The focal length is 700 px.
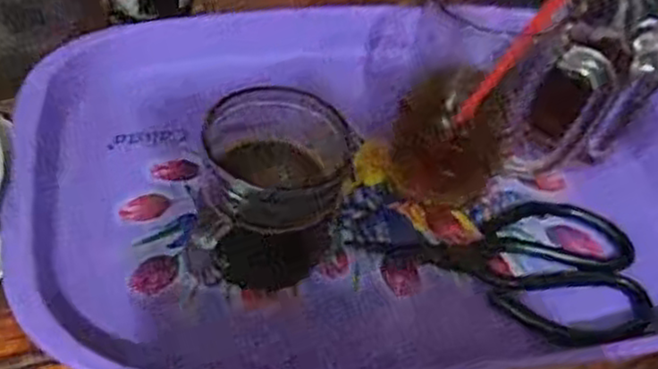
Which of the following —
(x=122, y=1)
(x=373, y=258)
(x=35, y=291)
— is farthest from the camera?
(x=122, y=1)

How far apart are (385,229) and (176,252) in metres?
0.13

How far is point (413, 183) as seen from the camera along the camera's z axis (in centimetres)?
46.5

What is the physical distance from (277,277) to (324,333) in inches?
1.68

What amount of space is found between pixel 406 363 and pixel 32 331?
0.19 meters

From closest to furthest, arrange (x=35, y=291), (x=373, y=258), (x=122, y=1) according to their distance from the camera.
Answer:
(x=35, y=291) → (x=373, y=258) → (x=122, y=1)

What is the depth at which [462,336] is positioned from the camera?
39.5 cm

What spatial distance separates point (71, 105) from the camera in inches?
17.19

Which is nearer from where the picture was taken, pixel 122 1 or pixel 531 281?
pixel 531 281

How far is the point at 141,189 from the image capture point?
427mm

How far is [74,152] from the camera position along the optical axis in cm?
42.2

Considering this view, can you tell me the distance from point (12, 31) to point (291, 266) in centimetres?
26.0

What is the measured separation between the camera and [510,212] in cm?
46.2

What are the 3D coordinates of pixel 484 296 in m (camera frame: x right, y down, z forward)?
(0.085, 0.065, 0.417)

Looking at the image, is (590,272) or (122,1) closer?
(590,272)

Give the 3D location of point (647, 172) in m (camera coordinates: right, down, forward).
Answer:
(0.192, -0.004, 0.483)

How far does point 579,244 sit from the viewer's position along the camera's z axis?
451mm

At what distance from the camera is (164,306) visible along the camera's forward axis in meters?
0.36

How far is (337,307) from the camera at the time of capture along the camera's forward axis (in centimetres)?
39.0

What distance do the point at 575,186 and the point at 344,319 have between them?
19.7 centimetres

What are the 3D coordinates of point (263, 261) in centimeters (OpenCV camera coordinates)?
(-3.9, 4.5, 40.0)

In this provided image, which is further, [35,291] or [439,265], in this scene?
[439,265]

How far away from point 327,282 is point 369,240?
0.143ft
